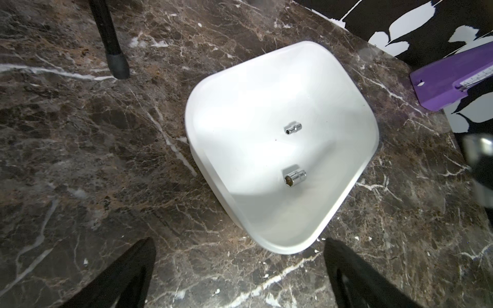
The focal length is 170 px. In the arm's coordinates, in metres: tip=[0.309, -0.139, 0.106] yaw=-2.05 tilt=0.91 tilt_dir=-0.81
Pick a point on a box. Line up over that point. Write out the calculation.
Box: at (239, 106)
Where the gripper would land: (205, 235)
Gap right in the image ~ 0.033 m
Gap up in the image ~ 0.149 m
Image right, in the arm's axes = (cos(yaw), sin(yaw)) = (cos(-2.05), sin(-2.05)) = (-0.461, -0.887)
Image up, in the arm's axes = (-sin(yaw), cos(yaw)) = (0.887, -0.461)
Move = gap right * image right + gap up * image up = 0.033 * (-0.461, -0.887) + 0.149 * (0.887, -0.461) = (0.117, -0.098) m
Goal = tip + move = (0.309, -0.139) + (0.117, -0.098) = (0.426, -0.237) m
Length of the move = sqrt(0.117**2 + (-0.098)**2) = 0.153 m
Already lined up (within 0.02 m)? 0.153 >= 0.02, so no
